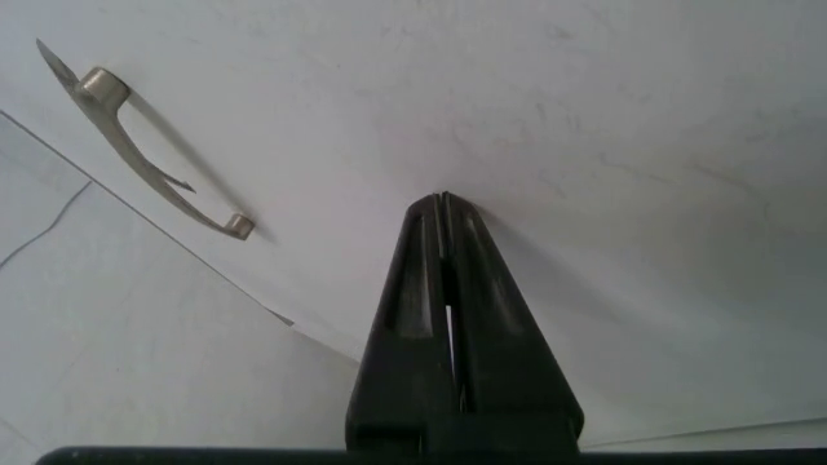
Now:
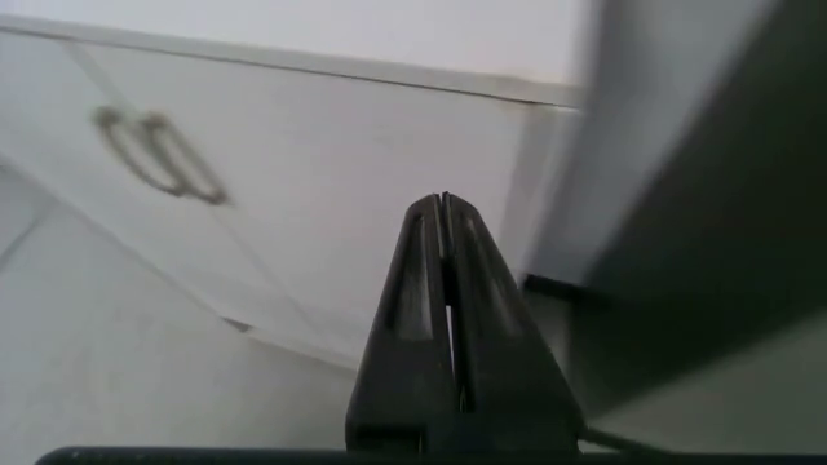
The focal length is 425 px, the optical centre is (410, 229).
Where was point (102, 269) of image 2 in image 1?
[152, 236]
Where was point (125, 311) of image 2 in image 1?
[169, 286]
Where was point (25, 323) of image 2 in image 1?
[73, 284]
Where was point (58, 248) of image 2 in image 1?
[112, 208]
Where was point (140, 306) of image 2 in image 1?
[184, 283]
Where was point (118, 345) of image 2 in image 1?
[158, 323]
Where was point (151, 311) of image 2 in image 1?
[195, 291]
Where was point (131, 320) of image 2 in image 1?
[173, 297]
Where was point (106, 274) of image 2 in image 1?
[155, 242]
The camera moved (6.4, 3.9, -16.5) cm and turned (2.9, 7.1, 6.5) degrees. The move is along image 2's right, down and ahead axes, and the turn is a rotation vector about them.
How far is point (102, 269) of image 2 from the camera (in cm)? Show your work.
In image 1: (152, 236)
Lens distortion: small
Without the rotation = (152, 236) rotated by (-2.9, -7.1, -6.5) degrees = (77, 294)
Shift in x = 77 − 102 = -25 px
Pixels from centre = 77 − 410 = -333 px
Depth = (focal length × move right − pixels from centre × move ahead) ÷ shift = (425 × 6.4 − (-333) × (-16.5)) ÷ (-25) = (2720 − 5494.5) ÷ (-25) = -2774.5 ÷ (-25) = 111.0 cm
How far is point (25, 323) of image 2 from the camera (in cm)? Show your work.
In image 1: (73, 284)
Lens distortion: small
Without the rotation = (73, 284) rotated by (-2.9, -7.1, -6.5) degrees = (-16, 360)
Shift in x = -16 − 25 = -41 px
Pixels from centre = -16 − 410 = -426 px
Depth = (focal length × move right − pixels from centre × move ahead) ÷ shift = (425 × 6.4 − (-426) × (-16.5)) ÷ (-41) = (2720 − 7029) ÷ (-41) = -4309 ÷ (-41) = 105.1 cm
